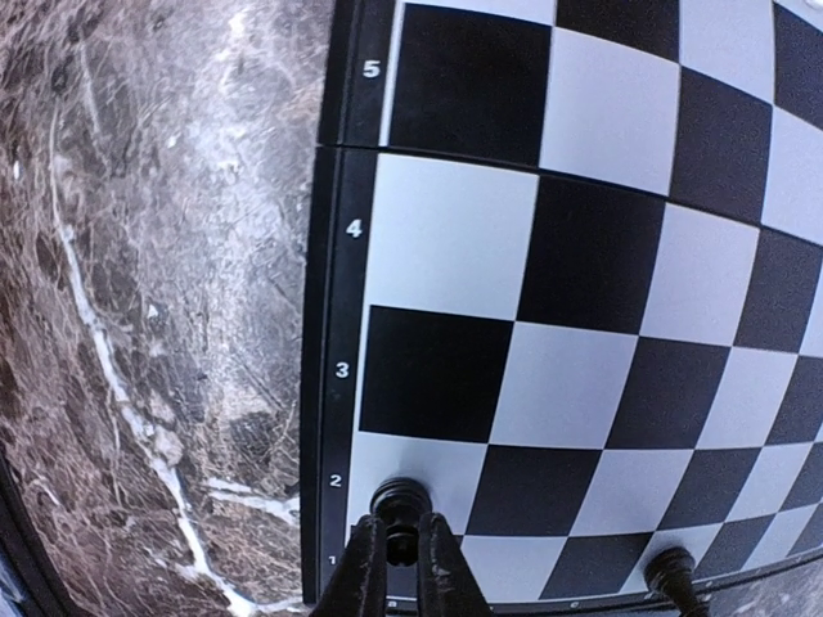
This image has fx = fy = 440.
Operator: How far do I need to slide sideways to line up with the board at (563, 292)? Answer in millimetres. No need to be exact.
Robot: right: 35 mm
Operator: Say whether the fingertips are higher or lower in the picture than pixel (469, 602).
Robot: higher
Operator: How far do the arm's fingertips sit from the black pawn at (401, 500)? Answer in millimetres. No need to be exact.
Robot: approximately 8 mm
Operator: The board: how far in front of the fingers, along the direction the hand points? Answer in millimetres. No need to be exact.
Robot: approximately 22 mm
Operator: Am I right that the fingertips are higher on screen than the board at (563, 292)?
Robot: no
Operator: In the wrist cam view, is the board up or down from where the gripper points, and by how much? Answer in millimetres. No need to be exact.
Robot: up: 51 mm
